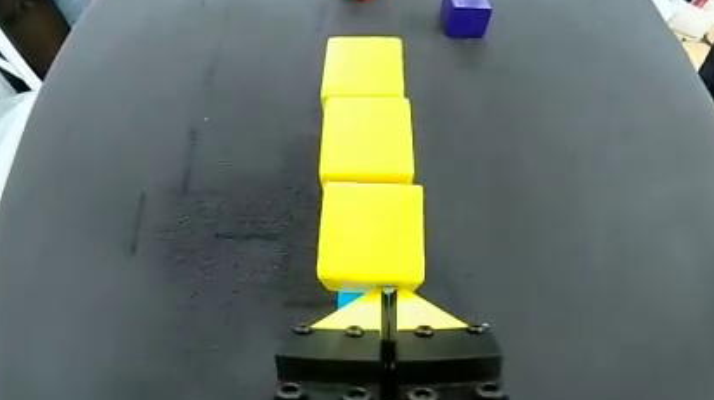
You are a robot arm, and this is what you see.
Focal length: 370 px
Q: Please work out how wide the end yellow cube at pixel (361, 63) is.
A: 3 centimeters
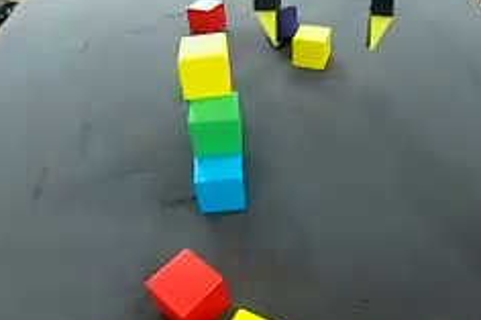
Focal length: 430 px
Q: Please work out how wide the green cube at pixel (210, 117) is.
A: 3 centimeters
